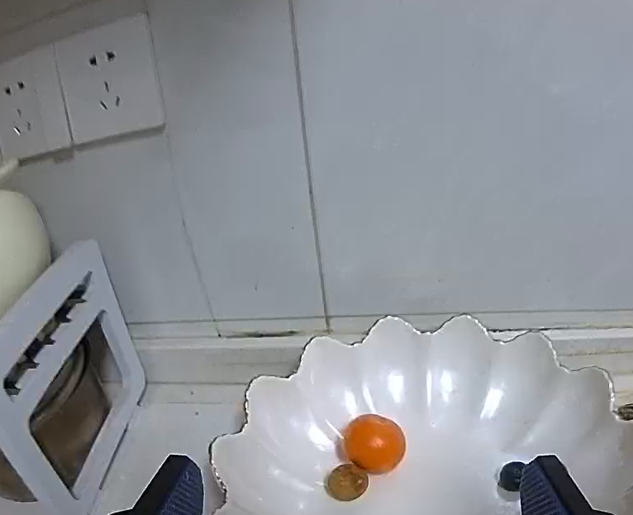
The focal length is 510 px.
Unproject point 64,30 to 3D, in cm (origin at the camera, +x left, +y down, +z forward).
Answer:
(20.2, -18.6, 34.2)

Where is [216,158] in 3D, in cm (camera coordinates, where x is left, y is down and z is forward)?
(7.8, -7.7, 38.3)

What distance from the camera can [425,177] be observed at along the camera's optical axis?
1.213ft

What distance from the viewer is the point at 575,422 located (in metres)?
0.32

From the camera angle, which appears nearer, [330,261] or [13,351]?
[13,351]

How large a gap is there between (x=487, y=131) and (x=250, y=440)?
10.78 inches

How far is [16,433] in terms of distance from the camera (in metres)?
0.27

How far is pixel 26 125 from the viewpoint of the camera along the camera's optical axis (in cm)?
37.8

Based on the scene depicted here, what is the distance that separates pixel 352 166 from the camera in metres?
0.37

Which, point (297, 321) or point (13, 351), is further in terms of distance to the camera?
point (297, 321)

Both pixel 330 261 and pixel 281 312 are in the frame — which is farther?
pixel 281 312

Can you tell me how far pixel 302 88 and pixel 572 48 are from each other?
195 millimetres

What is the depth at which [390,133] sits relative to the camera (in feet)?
1.18

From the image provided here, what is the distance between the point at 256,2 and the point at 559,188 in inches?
10.30

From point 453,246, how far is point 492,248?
32 millimetres

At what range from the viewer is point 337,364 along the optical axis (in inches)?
15.22

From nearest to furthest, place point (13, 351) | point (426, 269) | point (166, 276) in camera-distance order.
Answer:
1. point (13, 351)
2. point (426, 269)
3. point (166, 276)

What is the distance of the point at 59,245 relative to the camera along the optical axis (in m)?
0.44

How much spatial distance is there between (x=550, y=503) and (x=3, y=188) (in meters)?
0.39

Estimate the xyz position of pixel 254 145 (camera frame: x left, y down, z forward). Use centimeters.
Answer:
(4.7, -8.5, 37.5)

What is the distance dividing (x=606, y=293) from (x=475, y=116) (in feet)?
0.65

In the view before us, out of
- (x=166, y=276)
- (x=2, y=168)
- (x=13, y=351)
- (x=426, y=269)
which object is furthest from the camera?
(x=166, y=276)

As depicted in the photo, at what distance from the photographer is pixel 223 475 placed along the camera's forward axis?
11.44 inches
